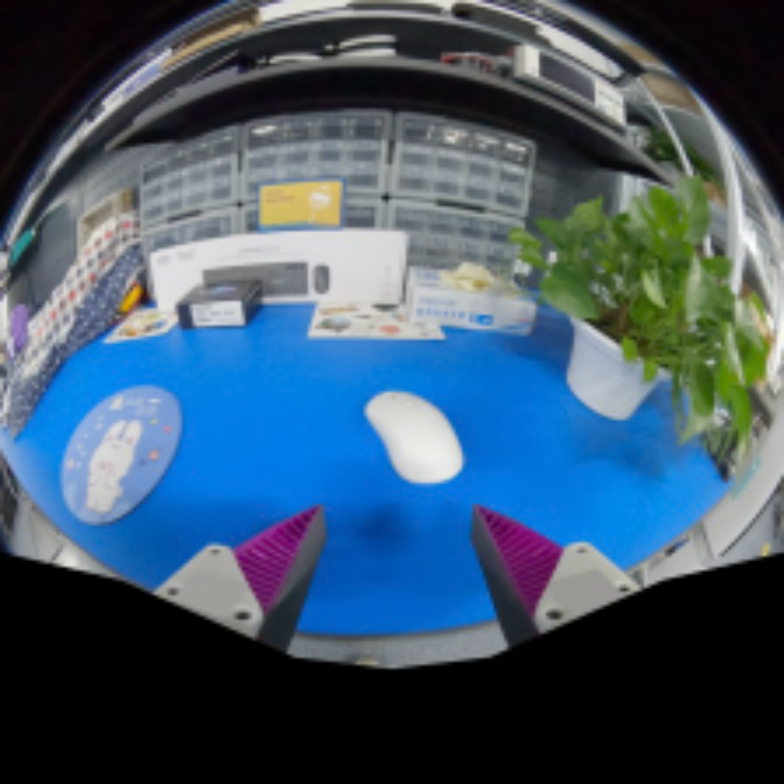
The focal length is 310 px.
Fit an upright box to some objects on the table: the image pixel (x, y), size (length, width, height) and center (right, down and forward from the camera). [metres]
white computer mouse: [418, 439]; [0.103, 0.057, 0.031]; [0.019, 0.040, 0.281] m

